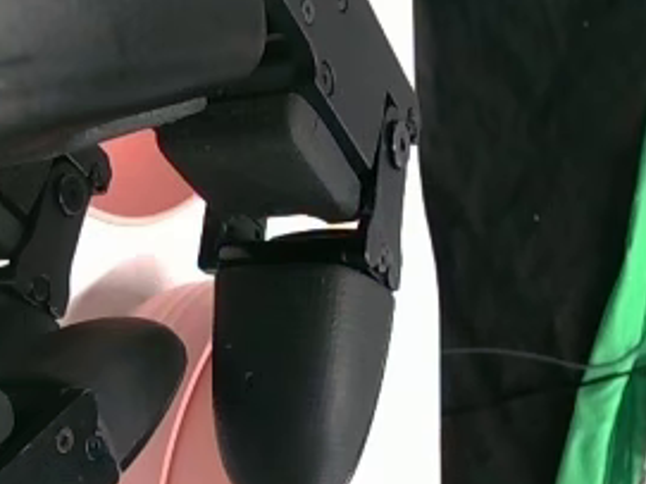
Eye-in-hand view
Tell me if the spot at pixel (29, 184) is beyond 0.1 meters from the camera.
Yes

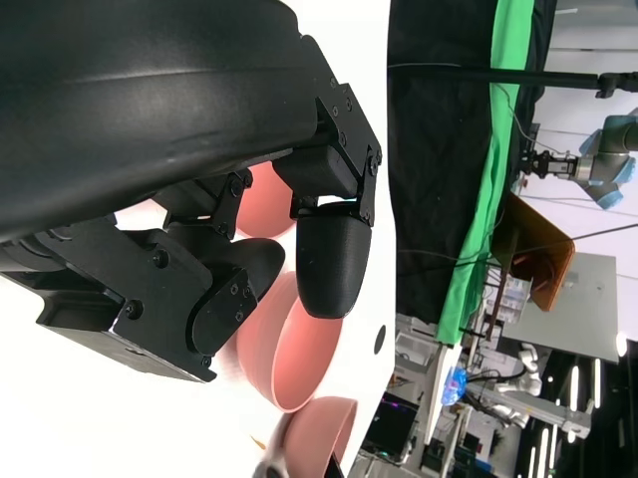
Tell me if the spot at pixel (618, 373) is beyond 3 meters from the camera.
Yes

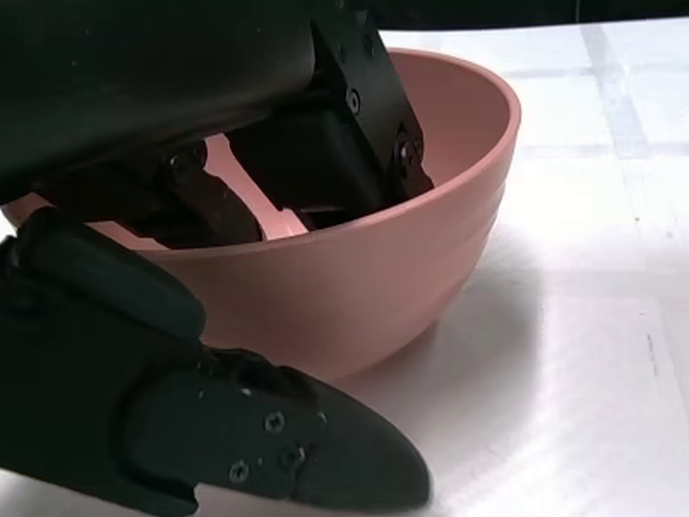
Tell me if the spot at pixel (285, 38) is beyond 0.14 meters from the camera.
No

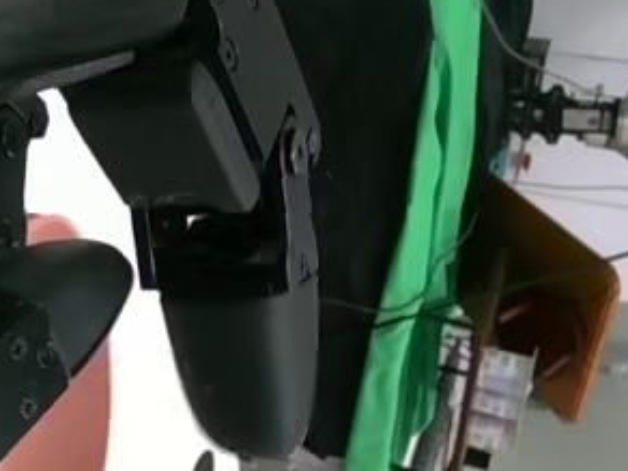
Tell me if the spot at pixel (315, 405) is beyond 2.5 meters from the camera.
No

